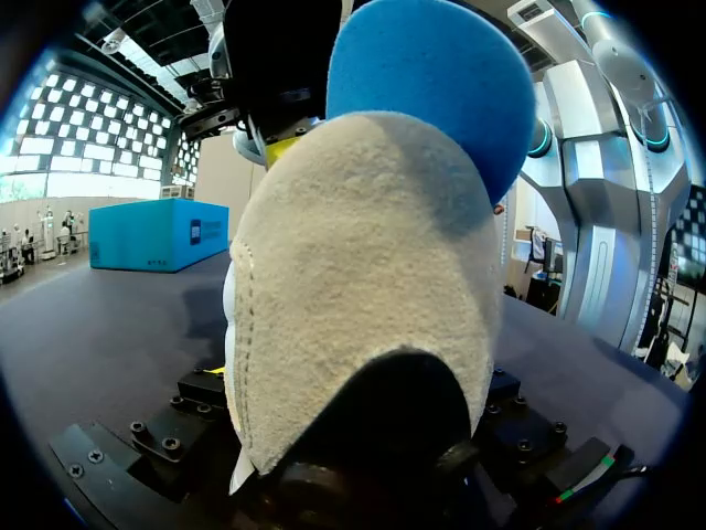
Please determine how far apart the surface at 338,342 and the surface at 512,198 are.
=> The distance is about 327 centimeters.
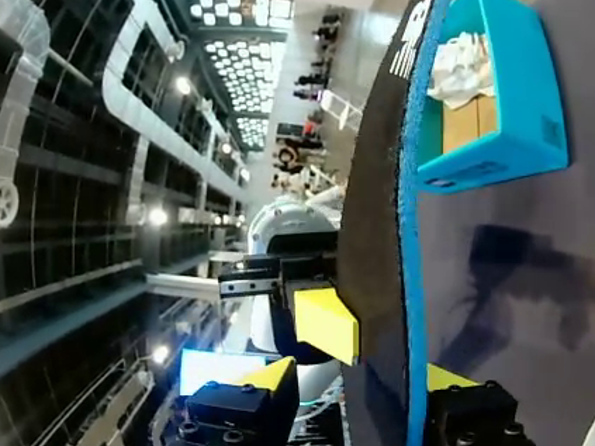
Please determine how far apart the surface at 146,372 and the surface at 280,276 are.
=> The distance is about 713 centimeters.
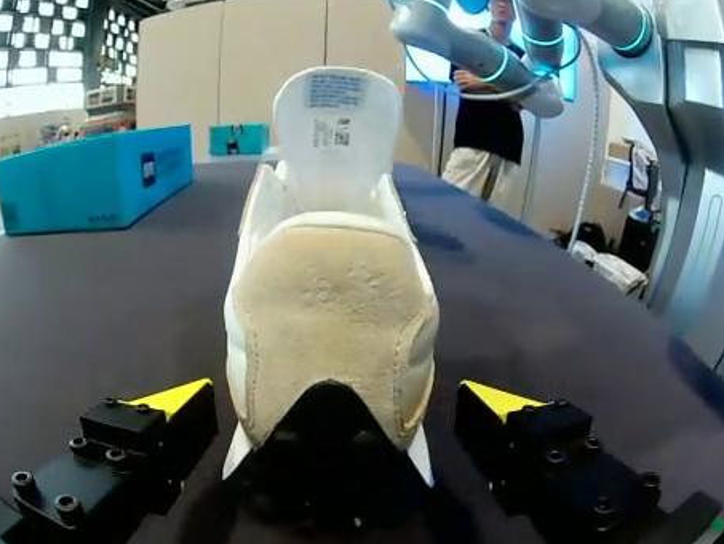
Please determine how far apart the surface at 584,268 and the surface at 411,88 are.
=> The distance is about 201 centimeters.
